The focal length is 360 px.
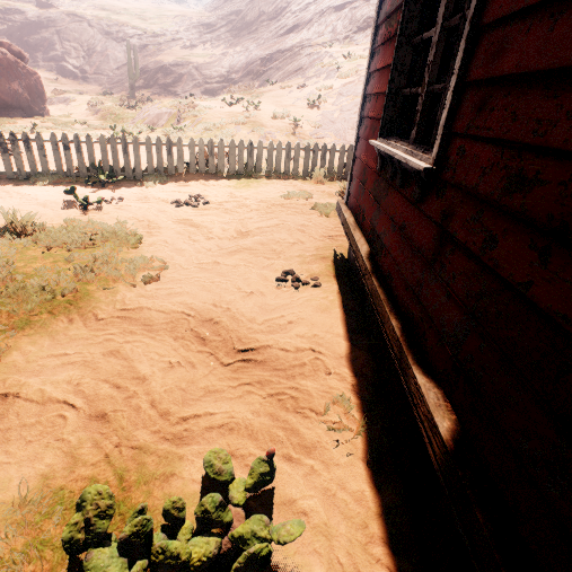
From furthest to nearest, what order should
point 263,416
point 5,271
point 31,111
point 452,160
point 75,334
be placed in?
point 31,111 → point 5,271 → point 75,334 → point 263,416 → point 452,160

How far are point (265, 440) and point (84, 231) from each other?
4316 mm

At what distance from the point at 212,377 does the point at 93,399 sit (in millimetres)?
879

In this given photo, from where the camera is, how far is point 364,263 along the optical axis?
9.50 feet

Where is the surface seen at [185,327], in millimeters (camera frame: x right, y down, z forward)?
(-988, 404, 3527)

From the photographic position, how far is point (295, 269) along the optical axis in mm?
4559

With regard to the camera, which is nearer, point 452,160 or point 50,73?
point 452,160

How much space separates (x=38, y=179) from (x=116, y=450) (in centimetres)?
785

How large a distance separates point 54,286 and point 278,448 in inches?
121

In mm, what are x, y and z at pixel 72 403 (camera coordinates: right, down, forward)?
(-1527, 835, 2569)

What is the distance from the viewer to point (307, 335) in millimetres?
3515

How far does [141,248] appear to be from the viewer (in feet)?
16.8

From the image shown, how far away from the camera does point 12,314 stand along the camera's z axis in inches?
135

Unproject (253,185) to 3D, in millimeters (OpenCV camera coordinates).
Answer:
(-800, -2439, 8637)

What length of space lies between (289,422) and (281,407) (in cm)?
15

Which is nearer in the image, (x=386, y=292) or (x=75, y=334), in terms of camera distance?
(x=386, y=292)

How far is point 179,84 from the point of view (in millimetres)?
37577

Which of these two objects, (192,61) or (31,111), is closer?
(31,111)

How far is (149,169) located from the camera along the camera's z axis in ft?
28.5

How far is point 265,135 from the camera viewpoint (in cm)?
1487

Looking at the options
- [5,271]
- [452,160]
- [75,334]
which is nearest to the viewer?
[452,160]

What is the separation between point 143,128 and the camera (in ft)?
51.7

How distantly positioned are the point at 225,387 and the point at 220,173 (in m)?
7.35
